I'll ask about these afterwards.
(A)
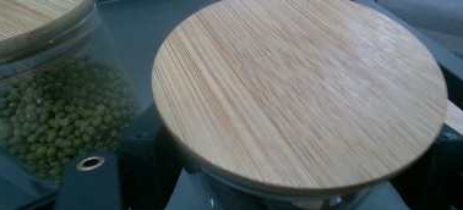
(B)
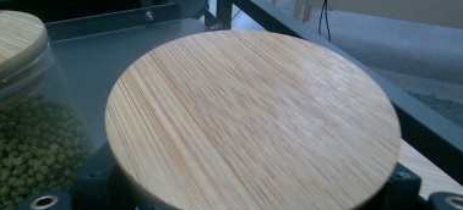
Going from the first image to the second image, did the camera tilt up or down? Up.
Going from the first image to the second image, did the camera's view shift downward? No.
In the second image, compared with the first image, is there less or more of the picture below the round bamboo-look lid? Less.
